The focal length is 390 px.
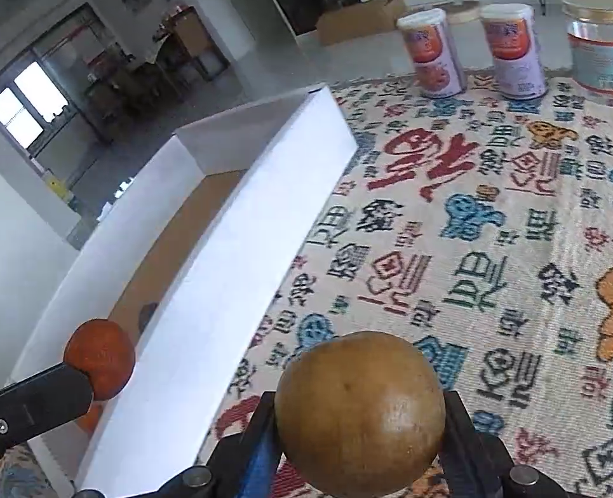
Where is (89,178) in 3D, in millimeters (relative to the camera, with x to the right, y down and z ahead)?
(-2446, -851, 3890)

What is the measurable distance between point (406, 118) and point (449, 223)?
213 millimetres

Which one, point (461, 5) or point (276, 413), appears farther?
point (461, 5)

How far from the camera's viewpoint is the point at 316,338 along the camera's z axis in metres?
0.323

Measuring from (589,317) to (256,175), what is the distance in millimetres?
299

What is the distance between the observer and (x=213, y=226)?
1.068 ft

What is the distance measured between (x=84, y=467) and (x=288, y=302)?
0.235 m

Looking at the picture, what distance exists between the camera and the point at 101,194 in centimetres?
314.7

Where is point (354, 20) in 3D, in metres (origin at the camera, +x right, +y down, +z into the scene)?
(0.283, -1.661, 2.471)

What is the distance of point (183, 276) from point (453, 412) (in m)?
0.247

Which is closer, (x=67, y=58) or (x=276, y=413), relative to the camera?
(x=276, y=413)

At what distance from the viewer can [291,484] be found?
0.245 m

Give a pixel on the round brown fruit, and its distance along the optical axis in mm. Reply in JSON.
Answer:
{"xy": [360, 414], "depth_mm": 91}

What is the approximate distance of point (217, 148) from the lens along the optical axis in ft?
1.904

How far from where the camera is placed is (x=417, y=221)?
357 millimetres

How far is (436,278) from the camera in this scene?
0.305 m

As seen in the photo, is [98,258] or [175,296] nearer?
[175,296]

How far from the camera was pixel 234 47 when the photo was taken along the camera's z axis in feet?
12.981
